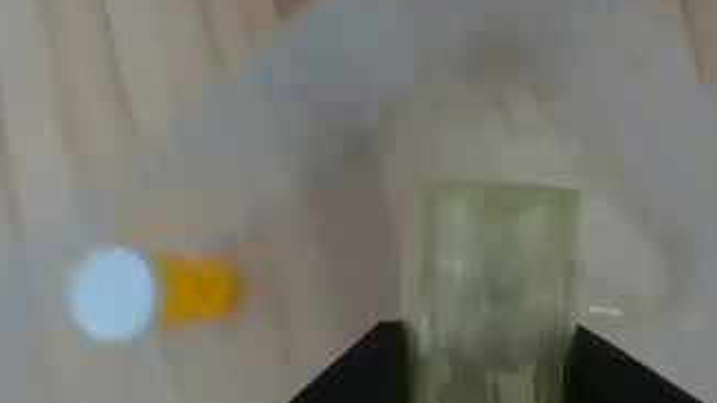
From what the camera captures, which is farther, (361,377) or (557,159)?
(557,159)

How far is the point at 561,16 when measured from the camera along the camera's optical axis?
0.242 m

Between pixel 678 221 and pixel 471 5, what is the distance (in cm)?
10.2

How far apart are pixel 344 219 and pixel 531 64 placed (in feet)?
0.273

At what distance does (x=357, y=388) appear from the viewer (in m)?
0.081

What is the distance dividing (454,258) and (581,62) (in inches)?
6.77

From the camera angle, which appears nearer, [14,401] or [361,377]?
[361,377]

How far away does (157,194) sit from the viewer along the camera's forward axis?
0.869 ft

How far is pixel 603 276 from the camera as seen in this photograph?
9.13 inches

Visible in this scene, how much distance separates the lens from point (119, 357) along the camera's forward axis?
0.263 meters

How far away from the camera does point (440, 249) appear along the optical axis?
0.295ft

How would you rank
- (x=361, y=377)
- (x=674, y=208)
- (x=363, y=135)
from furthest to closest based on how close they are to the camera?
1. (x=363, y=135)
2. (x=674, y=208)
3. (x=361, y=377)

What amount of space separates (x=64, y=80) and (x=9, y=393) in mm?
117

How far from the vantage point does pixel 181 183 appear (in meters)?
0.263

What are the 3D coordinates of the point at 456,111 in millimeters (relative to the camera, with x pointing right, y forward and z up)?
(34, 246, 31)

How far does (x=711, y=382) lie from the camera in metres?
0.223

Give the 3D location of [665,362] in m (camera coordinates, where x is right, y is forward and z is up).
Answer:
(0.102, 0.226, -0.053)

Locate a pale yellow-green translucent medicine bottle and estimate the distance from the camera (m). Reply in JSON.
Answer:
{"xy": [487, 366], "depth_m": 0.088}
